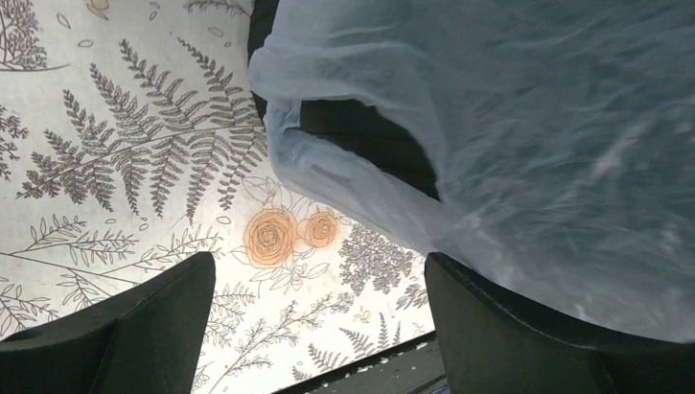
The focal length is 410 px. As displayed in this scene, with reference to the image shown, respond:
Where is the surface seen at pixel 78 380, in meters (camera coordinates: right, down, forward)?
(-0.044, 0.030, 0.064)

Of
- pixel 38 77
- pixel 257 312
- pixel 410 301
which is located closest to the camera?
pixel 38 77

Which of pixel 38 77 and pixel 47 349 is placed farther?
pixel 38 77

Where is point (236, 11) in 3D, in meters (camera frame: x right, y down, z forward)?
(-0.065, -0.107, 0.237)

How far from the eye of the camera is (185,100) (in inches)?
8.82

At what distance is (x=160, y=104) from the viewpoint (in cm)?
21.6

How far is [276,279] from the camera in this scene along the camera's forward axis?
277 millimetres

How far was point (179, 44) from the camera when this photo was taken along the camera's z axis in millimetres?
219

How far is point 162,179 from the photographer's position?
8.72 inches

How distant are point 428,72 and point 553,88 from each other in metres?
0.040

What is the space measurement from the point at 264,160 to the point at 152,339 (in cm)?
17.6

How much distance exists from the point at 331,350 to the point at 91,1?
10.65 inches

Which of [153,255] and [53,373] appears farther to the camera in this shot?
[153,255]

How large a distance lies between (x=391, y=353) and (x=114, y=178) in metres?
0.269

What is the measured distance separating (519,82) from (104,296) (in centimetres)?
21.7

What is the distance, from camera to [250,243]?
0.261 meters

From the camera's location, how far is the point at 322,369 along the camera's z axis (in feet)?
1.030

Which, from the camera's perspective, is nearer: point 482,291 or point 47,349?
point 47,349

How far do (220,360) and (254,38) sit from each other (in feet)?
0.655

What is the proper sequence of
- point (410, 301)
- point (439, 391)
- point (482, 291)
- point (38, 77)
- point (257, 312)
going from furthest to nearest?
point (439, 391), point (410, 301), point (257, 312), point (38, 77), point (482, 291)

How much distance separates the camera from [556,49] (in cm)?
12.7

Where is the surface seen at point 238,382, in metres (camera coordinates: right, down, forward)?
(-0.073, 0.123, 0.268)

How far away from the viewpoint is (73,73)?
189mm
